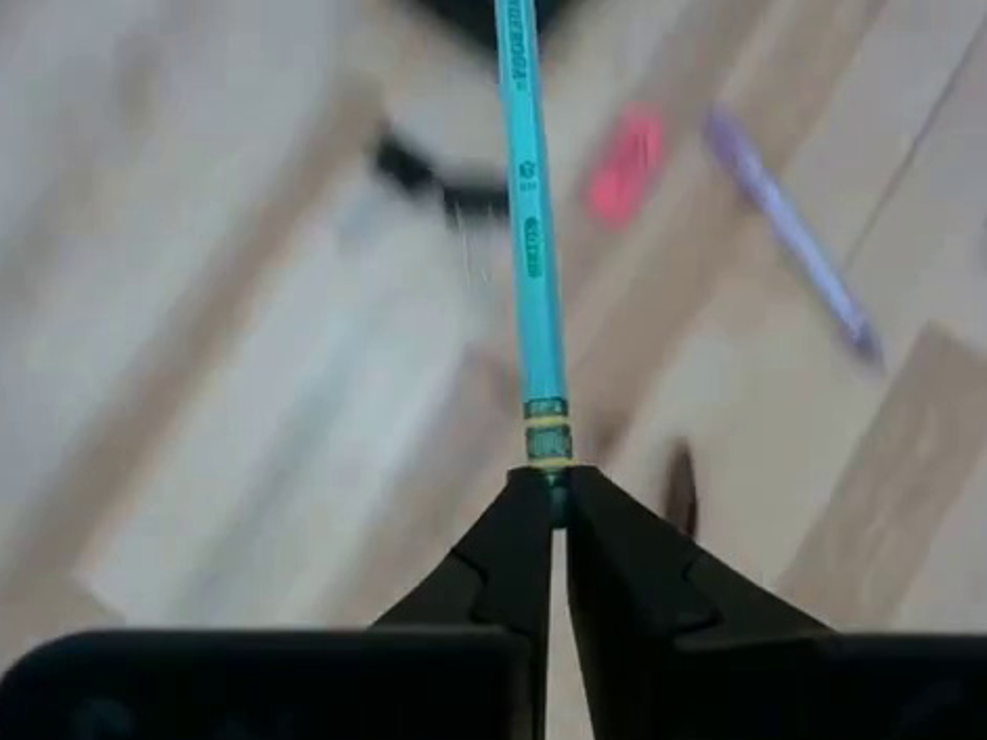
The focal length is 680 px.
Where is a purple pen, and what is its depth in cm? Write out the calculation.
Position in the image: (730, 143)
Edge pixels: (710, 116), (881, 360)
Size in the image = sqrt((881 - 710)^2 + (360 - 116)^2) = 298 px
Physical size: about 13.7 cm
Distance from the camera = focal length * physical size / size in the image = 680 * 13.7 / 298 = 31.3 cm
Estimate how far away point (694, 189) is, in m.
0.32
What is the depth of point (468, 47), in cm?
32.8
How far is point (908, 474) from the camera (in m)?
0.29
